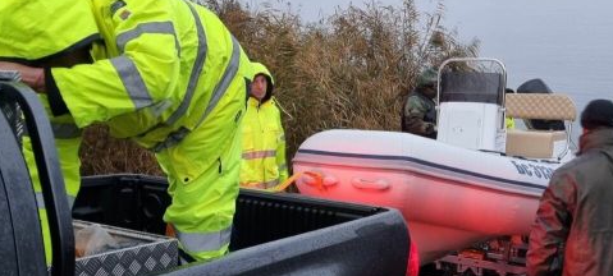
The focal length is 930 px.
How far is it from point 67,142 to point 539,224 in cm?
197

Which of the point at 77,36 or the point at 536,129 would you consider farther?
the point at 536,129

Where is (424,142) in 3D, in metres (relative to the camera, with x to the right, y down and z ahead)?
(0.73, 0.03, 5.70)

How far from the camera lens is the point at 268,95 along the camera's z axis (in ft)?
22.2

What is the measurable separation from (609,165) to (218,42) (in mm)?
1732

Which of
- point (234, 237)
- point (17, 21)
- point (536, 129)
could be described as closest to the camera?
point (17, 21)

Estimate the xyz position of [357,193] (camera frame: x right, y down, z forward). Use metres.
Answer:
(0.31, 0.34, 5.64)

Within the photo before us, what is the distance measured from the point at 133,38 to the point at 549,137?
16.9 feet

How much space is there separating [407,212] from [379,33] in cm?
578

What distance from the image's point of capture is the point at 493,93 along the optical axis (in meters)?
7.36

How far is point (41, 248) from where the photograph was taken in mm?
1948

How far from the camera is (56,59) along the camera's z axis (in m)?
2.68

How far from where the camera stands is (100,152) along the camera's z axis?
7.69m

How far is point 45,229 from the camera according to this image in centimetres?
260

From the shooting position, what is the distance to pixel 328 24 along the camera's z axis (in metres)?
11.4

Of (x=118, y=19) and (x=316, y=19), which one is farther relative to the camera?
(x=316, y=19)

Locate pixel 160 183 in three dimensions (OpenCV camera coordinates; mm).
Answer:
(-609, 190, 3966)

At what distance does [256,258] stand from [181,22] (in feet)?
2.84

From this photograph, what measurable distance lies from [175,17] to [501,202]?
341 centimetres

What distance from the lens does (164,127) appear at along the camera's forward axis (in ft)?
10.1

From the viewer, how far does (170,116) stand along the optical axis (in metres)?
3.01

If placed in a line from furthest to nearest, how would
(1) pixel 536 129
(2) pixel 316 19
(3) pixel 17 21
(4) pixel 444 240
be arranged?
(2) pixel 316 19, (1) pixel 536 129, (4) pixel 444 240, (3) pixel 17 21
